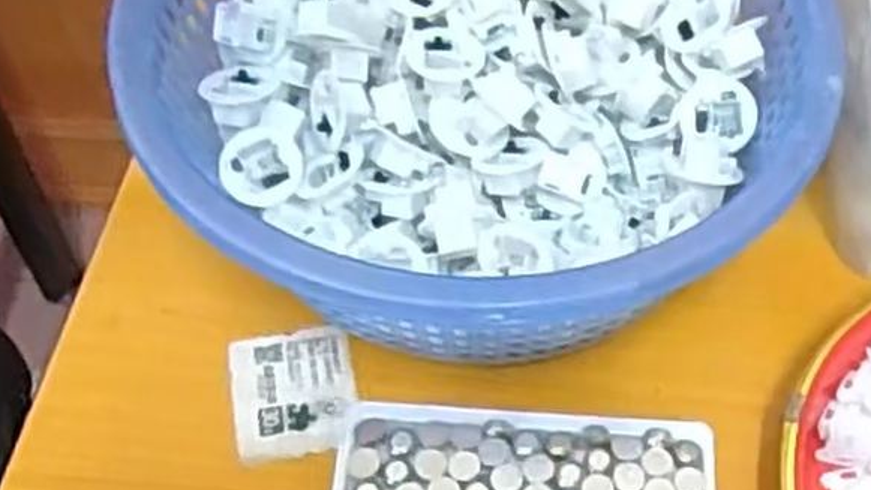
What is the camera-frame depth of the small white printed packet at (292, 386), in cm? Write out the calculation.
Opposite edges: (295, 331), (295, 458)
True span across the view ≈ 5.2 cm
Apparent span = 458 - 331 = 127 px
Focal length ≈ 1090 px
Depth = focal length * true span / apparent span = 1090 * 5.2 / 127 = 44.6 cm
